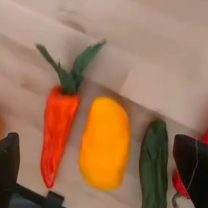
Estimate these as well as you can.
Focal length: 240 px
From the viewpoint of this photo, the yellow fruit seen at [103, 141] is 0.249 metres away.
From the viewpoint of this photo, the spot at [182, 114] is 0.276 metres away.
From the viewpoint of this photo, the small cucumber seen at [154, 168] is 0.282 metres away.
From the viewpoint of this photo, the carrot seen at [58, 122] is 0.266 metres away.
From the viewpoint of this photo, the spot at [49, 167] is 0.302 metres away.
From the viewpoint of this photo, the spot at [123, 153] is 0.254 metres away.
